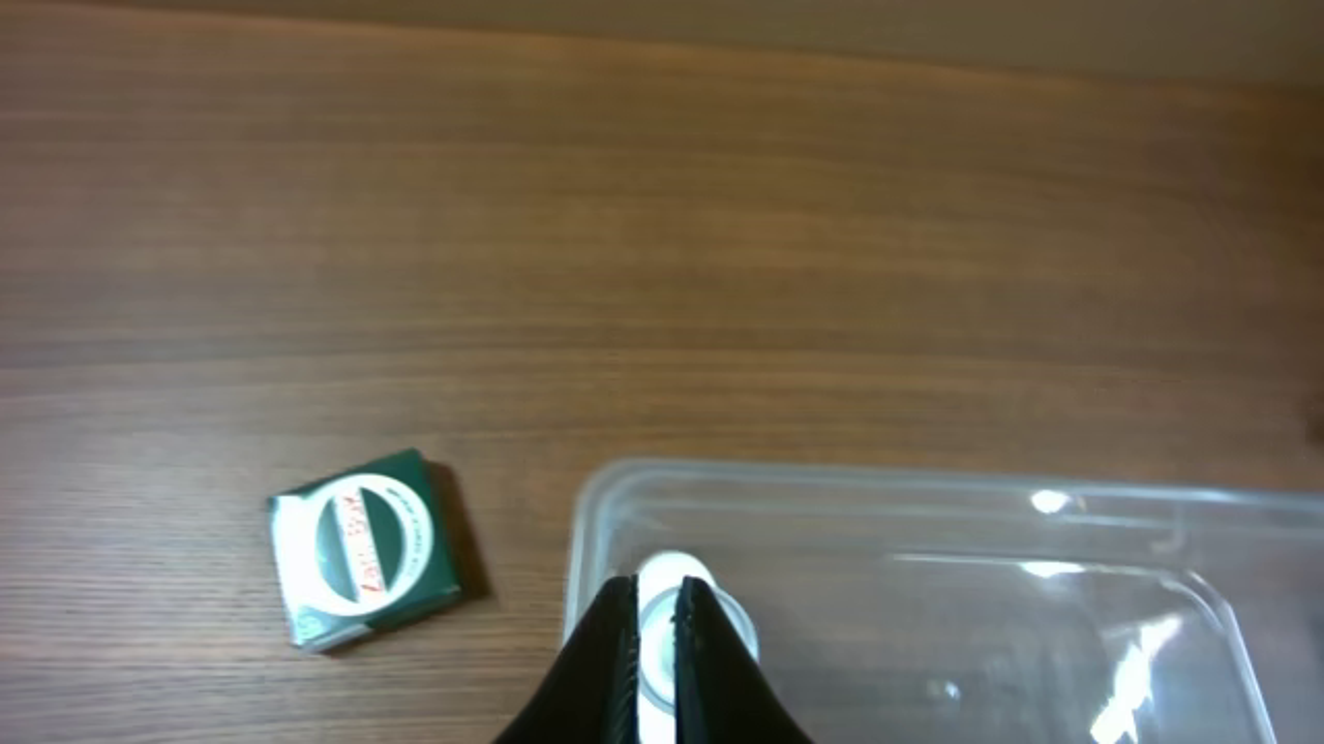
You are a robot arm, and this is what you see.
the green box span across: 63 mm
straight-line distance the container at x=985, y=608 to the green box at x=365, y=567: 269 mm
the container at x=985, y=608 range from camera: 304 mm
